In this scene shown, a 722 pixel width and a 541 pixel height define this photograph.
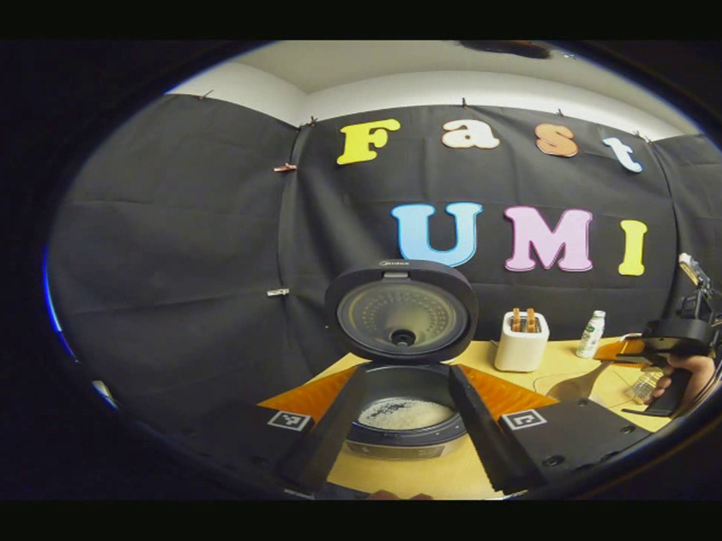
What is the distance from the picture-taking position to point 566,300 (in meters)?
0.619

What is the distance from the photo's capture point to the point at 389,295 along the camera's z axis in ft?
1.151

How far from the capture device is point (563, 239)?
61.8cm

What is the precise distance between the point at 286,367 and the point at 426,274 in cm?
110.8

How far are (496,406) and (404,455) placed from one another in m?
0.250

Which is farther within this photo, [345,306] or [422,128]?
[422,128]

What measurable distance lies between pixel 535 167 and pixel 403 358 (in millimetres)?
880

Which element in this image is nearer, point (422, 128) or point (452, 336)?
point (452, 336)

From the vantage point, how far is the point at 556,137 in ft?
1.881

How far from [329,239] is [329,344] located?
0.554 meters

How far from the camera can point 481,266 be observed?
783 millimetres

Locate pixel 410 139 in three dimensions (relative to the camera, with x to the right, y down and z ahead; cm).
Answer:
(18.0, -63.5, 85.9)

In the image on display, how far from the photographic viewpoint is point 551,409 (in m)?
0.057

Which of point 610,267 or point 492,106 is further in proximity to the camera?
point 492,106

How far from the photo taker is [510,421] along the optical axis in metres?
0.059

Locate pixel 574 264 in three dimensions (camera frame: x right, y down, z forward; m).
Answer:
(0.748, -0.032, 0.600)

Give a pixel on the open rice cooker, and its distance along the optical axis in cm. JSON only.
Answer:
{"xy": [401, 352], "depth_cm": 41.8}

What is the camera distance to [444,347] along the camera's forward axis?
38.3cm
